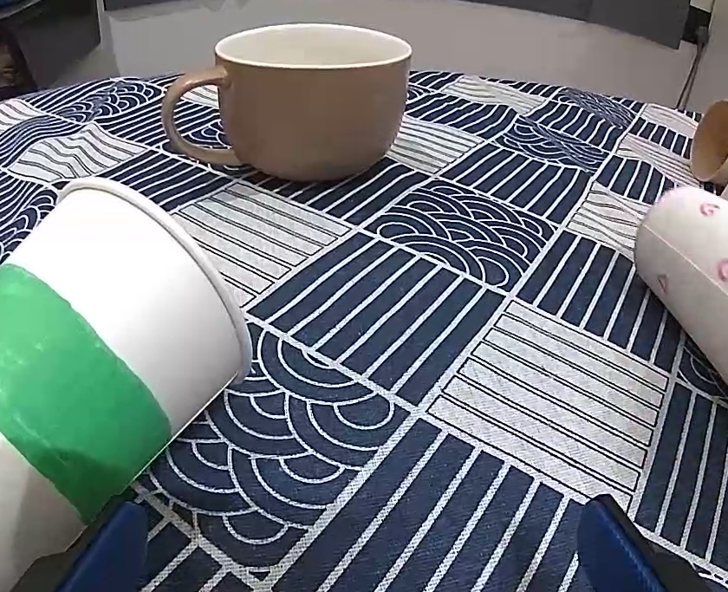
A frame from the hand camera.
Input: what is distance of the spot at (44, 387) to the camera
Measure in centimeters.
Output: Around 9.4 centimeters
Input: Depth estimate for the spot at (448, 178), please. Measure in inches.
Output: Around 11.5 inches
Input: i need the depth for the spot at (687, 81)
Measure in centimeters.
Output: Around 101.2 centimeters
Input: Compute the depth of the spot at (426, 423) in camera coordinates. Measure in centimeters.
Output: Around 16.3 centimeters
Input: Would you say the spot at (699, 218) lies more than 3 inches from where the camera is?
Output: Yes
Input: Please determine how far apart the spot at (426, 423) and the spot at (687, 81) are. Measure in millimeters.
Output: Around 1252 millimeters
